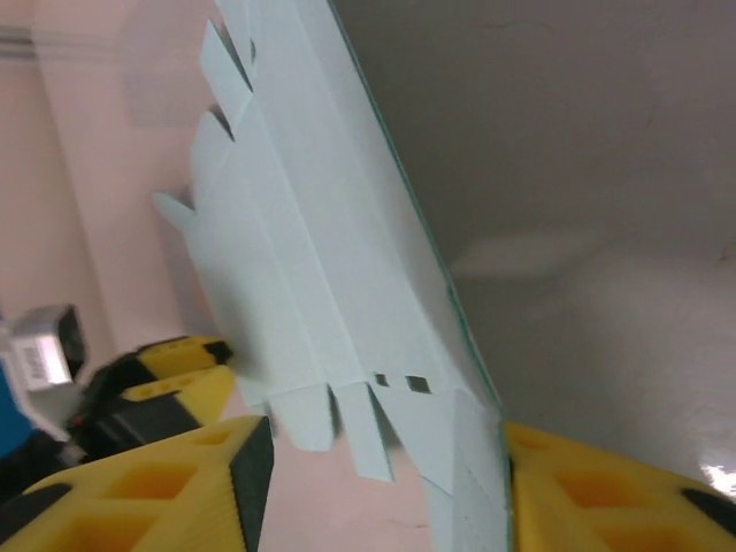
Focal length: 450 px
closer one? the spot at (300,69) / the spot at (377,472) The spot at (300,69)
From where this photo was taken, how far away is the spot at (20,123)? Roughly 26.9 inches
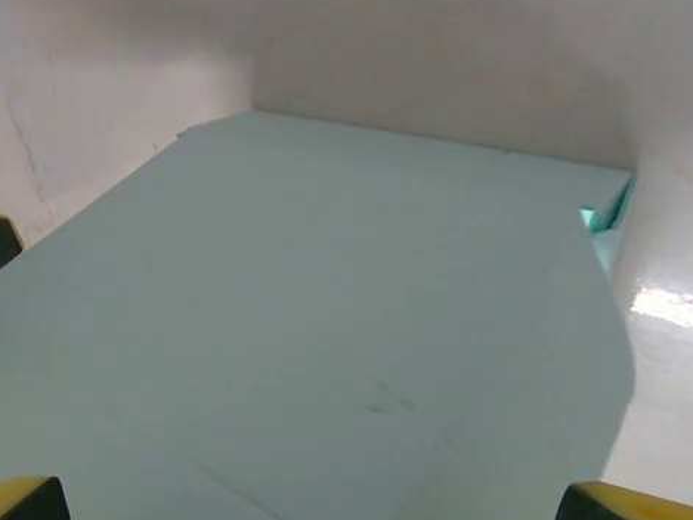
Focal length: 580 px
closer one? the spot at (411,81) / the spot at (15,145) The spot at (411,81)
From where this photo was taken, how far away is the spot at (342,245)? Roughly 6.5 inches
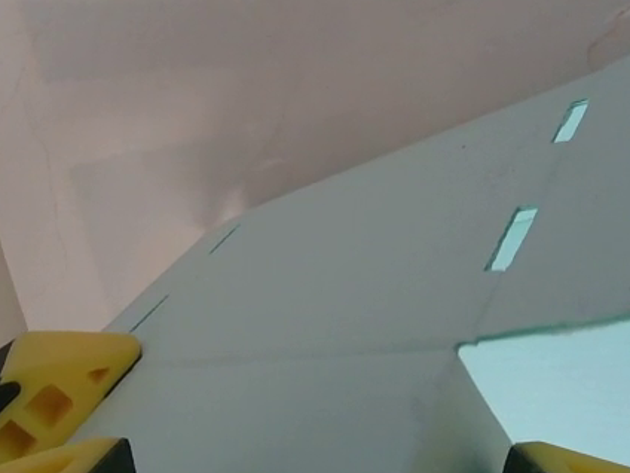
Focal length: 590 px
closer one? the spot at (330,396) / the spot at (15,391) The spot at (330,396)
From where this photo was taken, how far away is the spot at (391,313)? Roughly 4.7 inches
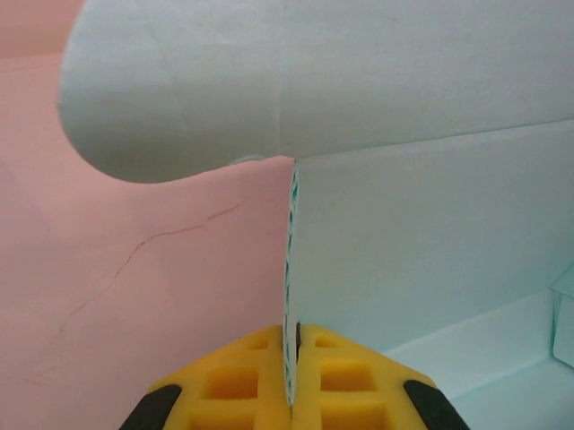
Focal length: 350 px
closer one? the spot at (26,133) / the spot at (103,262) The spot at (103,262)
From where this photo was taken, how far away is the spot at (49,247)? Roughly 8.5 inches
